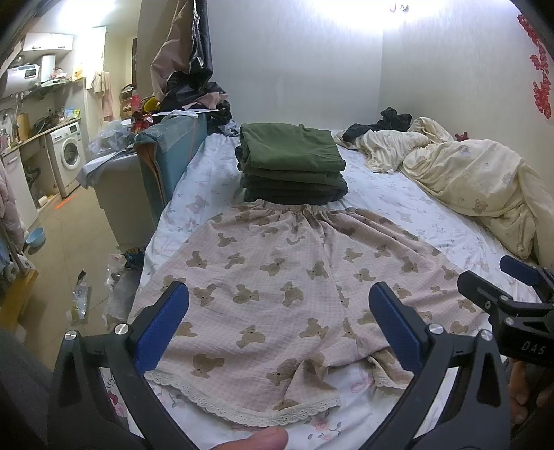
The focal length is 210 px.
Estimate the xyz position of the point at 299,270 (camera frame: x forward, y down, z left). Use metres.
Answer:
(0.368, 0.084, -0.039)

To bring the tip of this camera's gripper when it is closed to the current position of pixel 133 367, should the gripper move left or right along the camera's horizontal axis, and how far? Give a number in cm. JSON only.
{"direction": "left", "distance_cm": 4.5}

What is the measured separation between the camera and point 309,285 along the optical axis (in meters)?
0.345

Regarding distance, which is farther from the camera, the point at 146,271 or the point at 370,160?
the point at 370,160

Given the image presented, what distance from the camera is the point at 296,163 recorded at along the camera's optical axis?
50.3cm

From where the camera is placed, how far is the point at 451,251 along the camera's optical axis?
0.416 meters

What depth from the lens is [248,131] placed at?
549 mm

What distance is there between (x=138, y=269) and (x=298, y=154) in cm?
76.1

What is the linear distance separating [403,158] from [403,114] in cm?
53.7

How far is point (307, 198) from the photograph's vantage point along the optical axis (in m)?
0.578

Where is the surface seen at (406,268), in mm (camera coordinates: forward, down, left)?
(380, 96, -269)

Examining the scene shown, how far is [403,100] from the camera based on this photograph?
4.053 ft

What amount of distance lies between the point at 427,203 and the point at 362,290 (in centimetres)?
52.6

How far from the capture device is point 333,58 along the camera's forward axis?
129.0cm

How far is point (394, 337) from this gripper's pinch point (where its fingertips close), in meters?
0.078

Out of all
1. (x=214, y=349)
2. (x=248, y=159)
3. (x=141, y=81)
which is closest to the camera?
(x=214, y=349)

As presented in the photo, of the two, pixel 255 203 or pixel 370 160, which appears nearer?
pixel 255 203

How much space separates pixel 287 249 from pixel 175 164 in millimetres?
413

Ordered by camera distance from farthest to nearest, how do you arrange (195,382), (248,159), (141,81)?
1. (141,81)
2. (248,159)
3. (195,382)

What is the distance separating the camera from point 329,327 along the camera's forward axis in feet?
0.899

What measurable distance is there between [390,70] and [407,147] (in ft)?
3.415

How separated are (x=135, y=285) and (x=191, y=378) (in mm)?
687

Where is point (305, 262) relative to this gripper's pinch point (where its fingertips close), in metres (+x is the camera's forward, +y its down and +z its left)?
(0.255, 0.037, -0.052)

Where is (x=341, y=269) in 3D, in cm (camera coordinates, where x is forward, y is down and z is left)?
(38.9, 8.8, -12.2)

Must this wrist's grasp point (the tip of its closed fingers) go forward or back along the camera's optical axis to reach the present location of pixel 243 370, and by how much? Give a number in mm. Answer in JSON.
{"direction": "forward", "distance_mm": 83}

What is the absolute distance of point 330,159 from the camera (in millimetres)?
531
